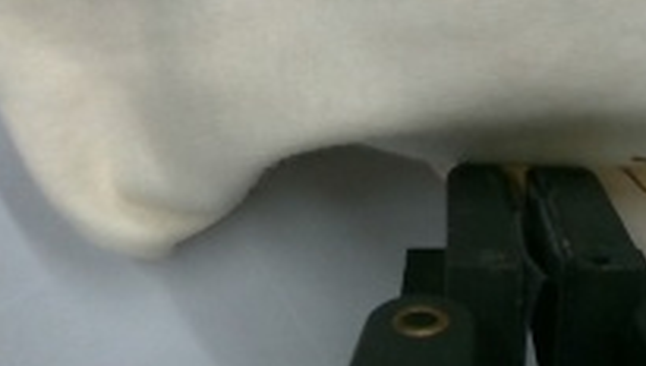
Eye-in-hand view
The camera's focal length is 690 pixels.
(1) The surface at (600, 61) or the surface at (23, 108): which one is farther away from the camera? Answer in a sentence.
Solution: Between the surface at (600, 61) and the surface at (23, 108), the more distant from the lens is the surface at (23, 108).
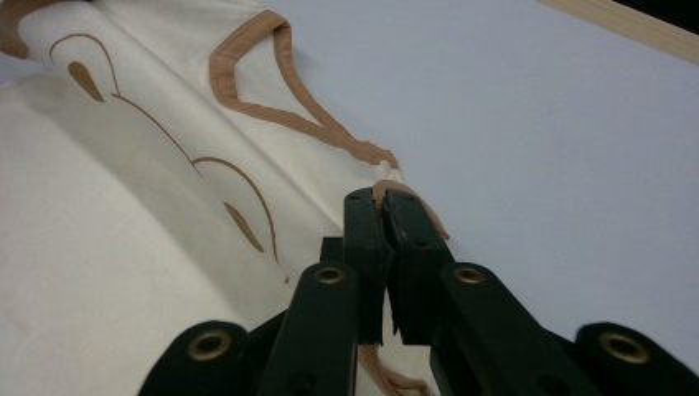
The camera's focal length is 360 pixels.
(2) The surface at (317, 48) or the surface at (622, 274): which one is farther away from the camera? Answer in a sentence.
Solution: Between the surface at (317, 48) and the surface at (622, 274), the more distant from the lens is the surface at (317, 48).
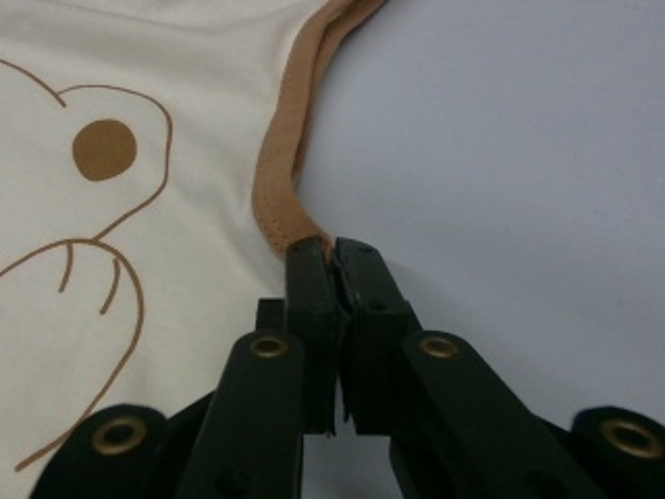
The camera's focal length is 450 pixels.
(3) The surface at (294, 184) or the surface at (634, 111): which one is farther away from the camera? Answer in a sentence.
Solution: Between the surface at (294, 184) and the surface at (634, 111), the more distant from the lens is the surface at (634, 111).
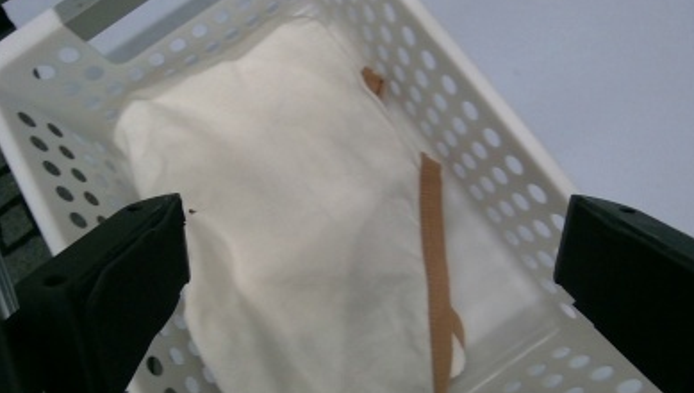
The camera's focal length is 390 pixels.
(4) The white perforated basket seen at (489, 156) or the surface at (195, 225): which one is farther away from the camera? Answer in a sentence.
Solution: Between the white perforated basket seen at (489, 156) and the surface at (195, 225), the more distant from the lens is the surface at (195, 225).
